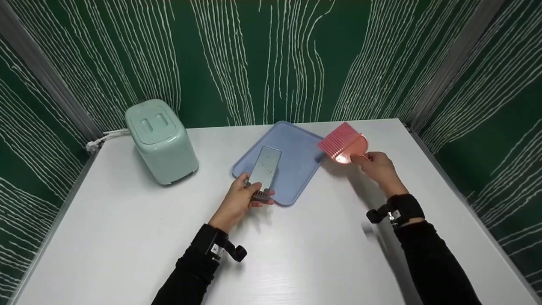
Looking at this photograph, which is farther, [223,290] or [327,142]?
[327,142]

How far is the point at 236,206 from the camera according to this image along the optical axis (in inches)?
19.73

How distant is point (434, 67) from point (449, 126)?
198 mm

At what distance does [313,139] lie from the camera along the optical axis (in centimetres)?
79.7

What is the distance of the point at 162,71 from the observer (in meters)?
0.65

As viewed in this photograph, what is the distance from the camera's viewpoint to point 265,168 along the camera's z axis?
61.5 centimetres

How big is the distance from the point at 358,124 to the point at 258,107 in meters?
0.38

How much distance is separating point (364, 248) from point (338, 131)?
32.8 centimetres

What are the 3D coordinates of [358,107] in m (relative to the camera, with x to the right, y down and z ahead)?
(0.323, -0.164, 0.852)

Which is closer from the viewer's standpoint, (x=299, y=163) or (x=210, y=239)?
(x=210, y=239)

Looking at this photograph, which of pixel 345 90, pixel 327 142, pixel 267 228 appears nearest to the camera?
pixel 267 228

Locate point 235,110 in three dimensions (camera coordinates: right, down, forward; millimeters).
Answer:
(-127, -147, 792)

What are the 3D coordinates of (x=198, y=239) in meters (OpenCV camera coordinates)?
(-0.149, 0.180, 0.457)

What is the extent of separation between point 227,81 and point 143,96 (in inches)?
11.05

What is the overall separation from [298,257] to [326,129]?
1.562ft

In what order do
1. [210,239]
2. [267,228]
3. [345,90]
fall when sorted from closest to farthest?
[210,239] → [267,228] → [345,90]

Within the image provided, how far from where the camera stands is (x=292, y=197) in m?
0.65

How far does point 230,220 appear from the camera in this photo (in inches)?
19.37

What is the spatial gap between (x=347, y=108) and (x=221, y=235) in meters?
0.63

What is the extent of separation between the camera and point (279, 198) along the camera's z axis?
638mm

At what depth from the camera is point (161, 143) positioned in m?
0.57

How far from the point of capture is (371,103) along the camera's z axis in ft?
2.76

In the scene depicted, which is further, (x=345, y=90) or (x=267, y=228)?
(x=345, y=90)
